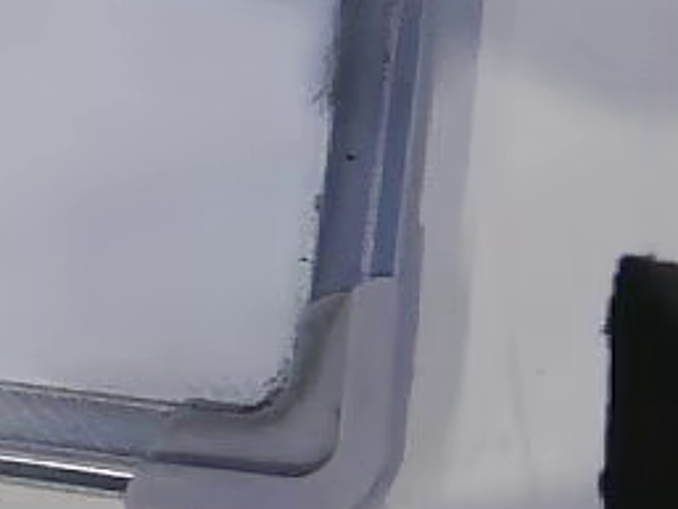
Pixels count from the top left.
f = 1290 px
**Question:** Estimate how far from the lens the spot at pixel 352,452 is. Round it. Say it as you would aloud.
**Answer:** twenty-six centimetres

**Question:** Depth estimate for the spot at pixel 605,280, please. Round it. Say it as you would aloud.
**Answer:** twenty-seven centimetres

**Question:** Depth reading at the spot at pixel 188,104? Round it. Say it as you would aloud.
**Answer:** twenty-seven centimetres

**Question:** Range to the spot at pixel 423,80? Round it. Say it as you would aloud.
**Answer:** twenty-eight centimetres

**Question:** camera to the spot at pixel 449,98 distance pls
Round it. Say it as you would aloud.
**Answer:** twenty-eight centimetres

**Question:** How far off is the spot at pixel 418,262 from whoever took this picture? Round it. Say it as you would aloud.
**Answer:** twenty-seven centimetres

**Question:** What's the distance between the spot at pixel 605,280 and the spot at pixel 423,80? Round it. Say it as you would aloud.
**Answer:** six centimetres

**Question:** distance from camera to the spot at pixel 365,199? Round it. Say it as you would aloud.
**Answer:** twenty-seven centimetres

